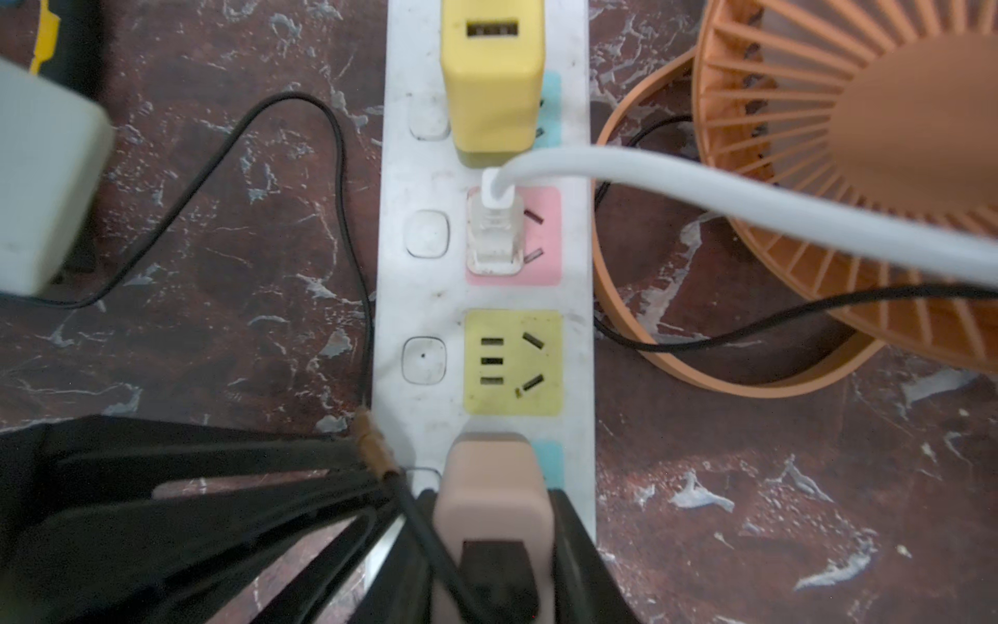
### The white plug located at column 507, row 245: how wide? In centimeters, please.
Around 1.8 cm, I'd say.

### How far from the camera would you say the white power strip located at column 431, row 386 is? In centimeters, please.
Approximately 12.2 cm.

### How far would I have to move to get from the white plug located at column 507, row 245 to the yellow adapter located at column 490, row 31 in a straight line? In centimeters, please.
I get 5.3 cm.

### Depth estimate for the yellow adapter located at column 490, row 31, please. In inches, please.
Estimated at 3.5 in.

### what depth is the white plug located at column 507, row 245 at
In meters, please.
Roughly 0.115 m from the viewpoint.

